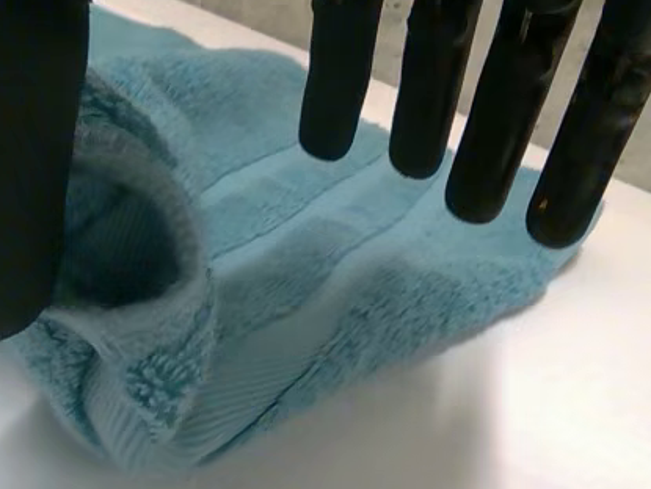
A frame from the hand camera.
Q: Distance of pixel [223, 13] from the lens?
A: 0.704m B: 0.368m
A: A
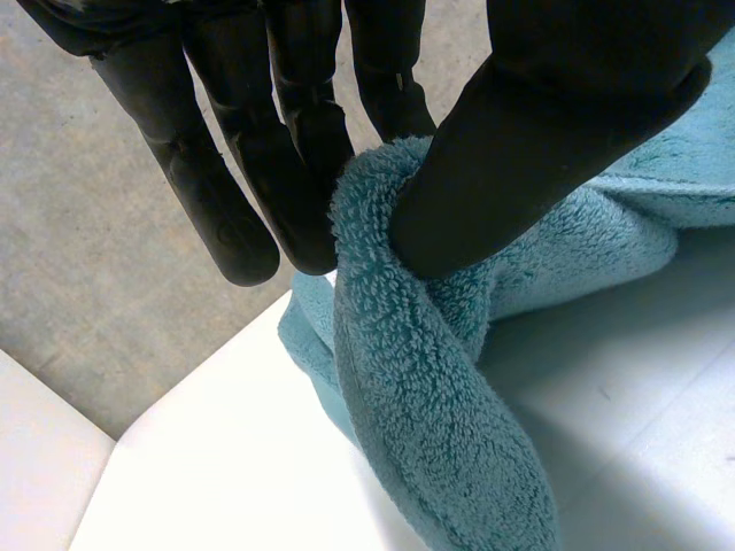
Q: Distance of pixel [146, 161] from the lens?
A: 0.585m B: 0.356m C: 0.963m
A: A
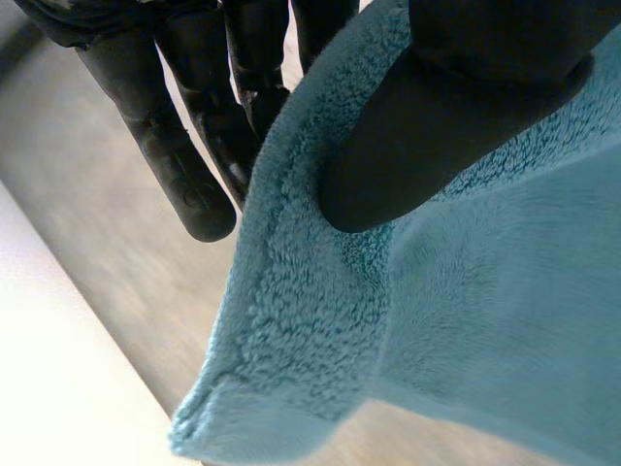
Q: Distance of pixel [83, 267] from the lens?
A: 0.566m B: 0.285m C: 0.796m D: 0.402m
A: C
